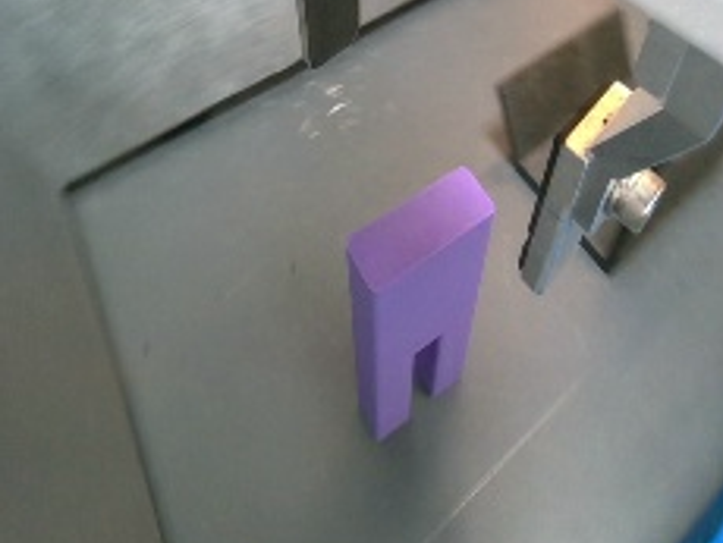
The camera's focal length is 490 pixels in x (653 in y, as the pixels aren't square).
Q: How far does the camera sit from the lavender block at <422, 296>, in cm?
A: Approx. 18.2 centimeters.
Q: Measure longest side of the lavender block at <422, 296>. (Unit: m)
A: Approx. 0.103 meters.
